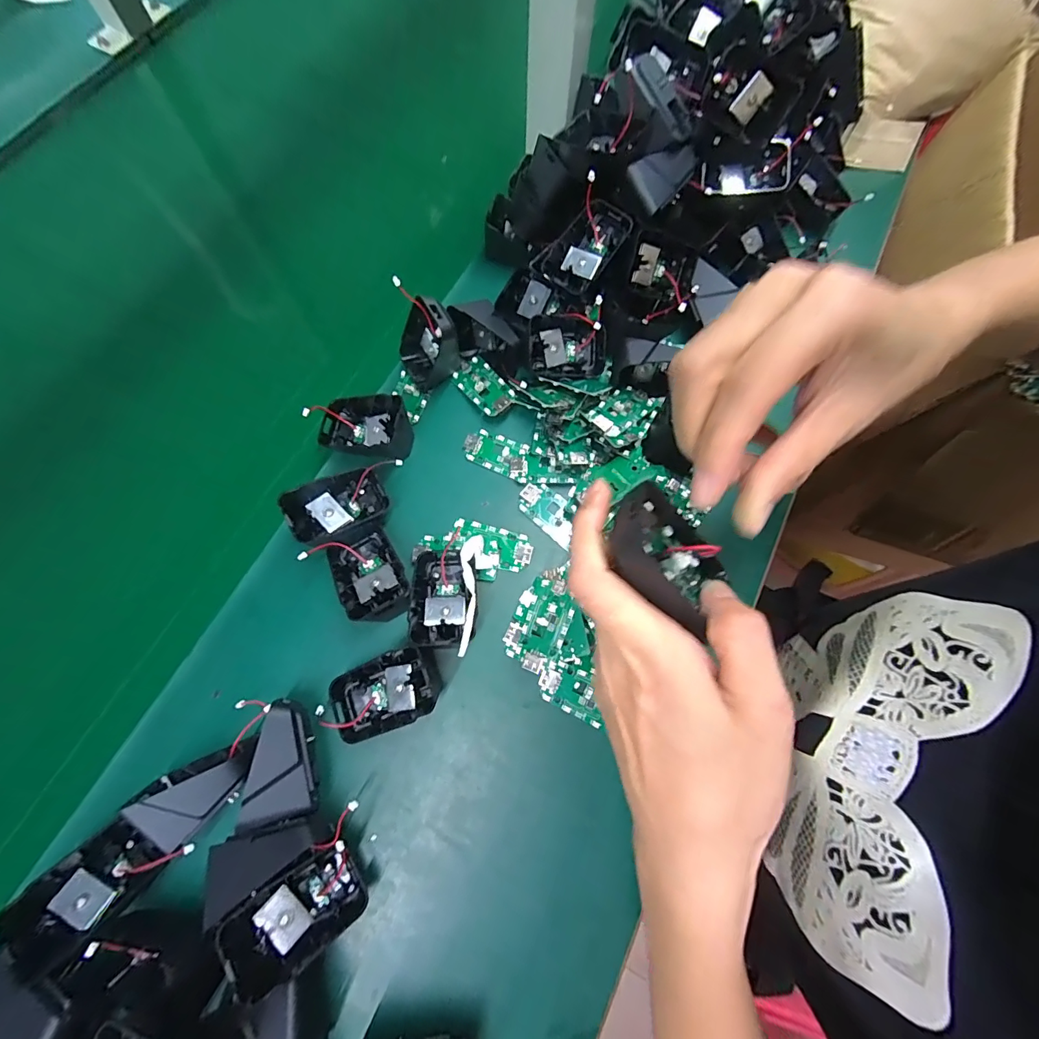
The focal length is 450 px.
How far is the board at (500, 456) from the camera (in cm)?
36.4
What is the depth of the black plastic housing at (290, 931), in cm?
25.8
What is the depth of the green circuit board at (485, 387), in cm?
37.9
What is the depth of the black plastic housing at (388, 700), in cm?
30.0
